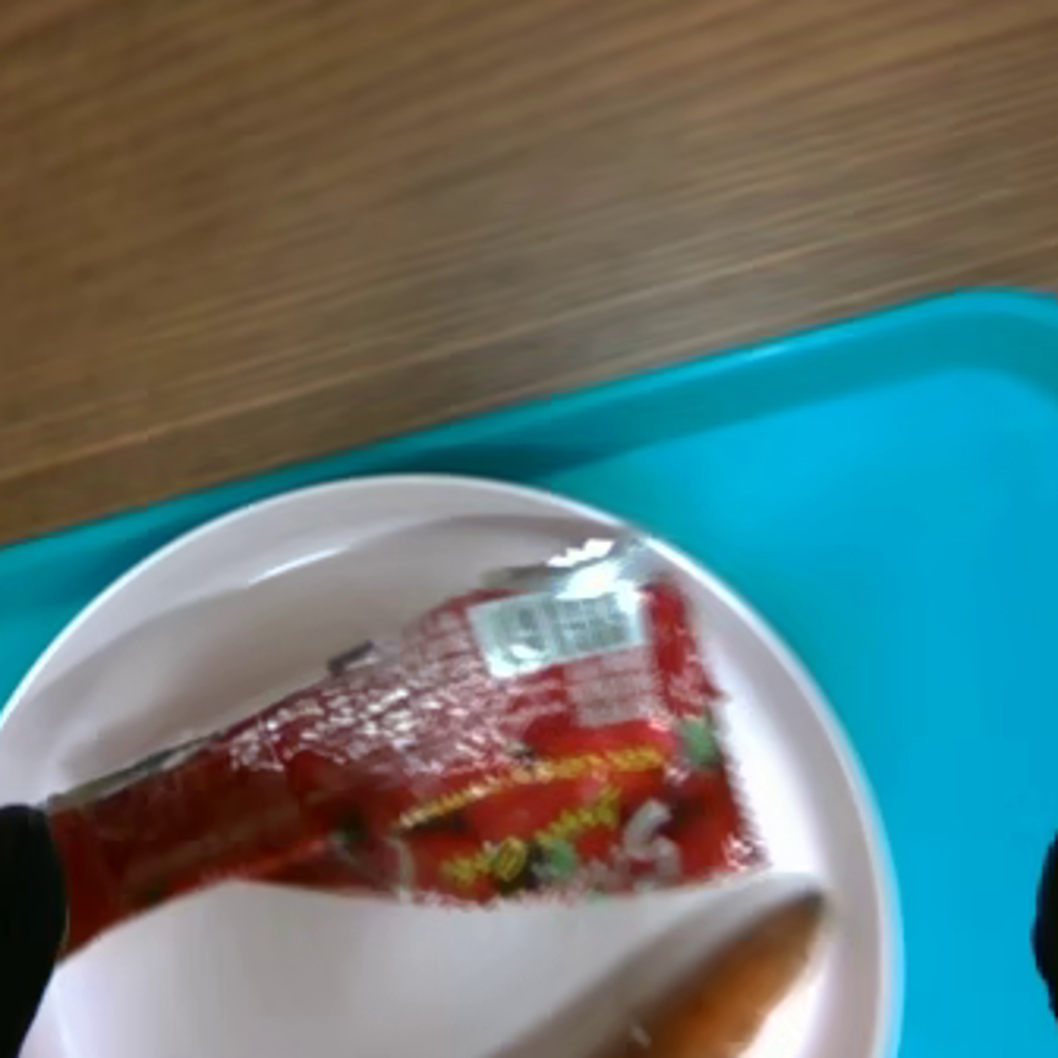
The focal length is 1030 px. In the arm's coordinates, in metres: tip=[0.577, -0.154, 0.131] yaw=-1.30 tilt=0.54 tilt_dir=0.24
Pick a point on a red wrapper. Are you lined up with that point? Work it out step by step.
Red wrapper: at (492, 766)
Spot straight below the gripper: (537, 725)
Error right in the image ≈ -0.008 m
Error up in the image ≈ -0.008 m
Image right, in the arm's axes = (cos(yaw), sin(yaw)) = (cos(-1.30), sin(-1.30)) = (0.267, -0.964)
Image up, in the arm's axes = (-sin(yaw), cos(yaw)) = (0.964, 0.267)
Move = error right · image right + error up · image up = -0.008 · (0.267, -0.964) + (-0.008) · (0.964, 0.267) = (-0.010, 0.006) m
Goal = tip + move = (0.577, -0.154) + (-0.010, 0.006) = (0.567, -0.148) m
Distance to move = √((-0.010)² + 0.006²) = 0.012 m
Lined up (within 0.02 m)? 0.012 < 0.02, so yes
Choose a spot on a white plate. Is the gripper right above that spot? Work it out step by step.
White plate: at (259, 974)
Spot straight below the gripper: (537, 725)
Error right in the image ≈ -0.058 m
Error up in the image ≈ -0.058 m
Image right, in the arm's axes = (cos(yaw), sin(yaw)) = (cos(-1.30), sin(-1.30)) = (0.267, -0.964)
Image up, in the arm's axes = (-sin(yaw), cos(yaw)) = (0.964, 0.267)
Move = error right · image right + error up · image up = -0.058 · (0.267, -0.964) + (-0.058) · (0.964, 0.267) = (-0.071, 0.040) m
Goal = tip + move = (0.577, -0.154) + (-0.071, 0.040) = (0.506, -0.114) m
Distance to move = √((-0.071)² + 0.040²) = 0.081 m
Lined up (within 0.02 m)? 0.081 ≥ 0.02, so no
